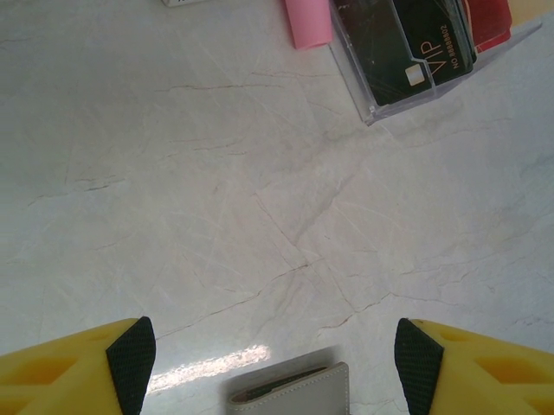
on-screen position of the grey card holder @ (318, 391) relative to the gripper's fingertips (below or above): below
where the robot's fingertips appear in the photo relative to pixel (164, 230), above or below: below
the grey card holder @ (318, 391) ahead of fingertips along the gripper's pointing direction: 2.8 in
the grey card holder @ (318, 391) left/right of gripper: right
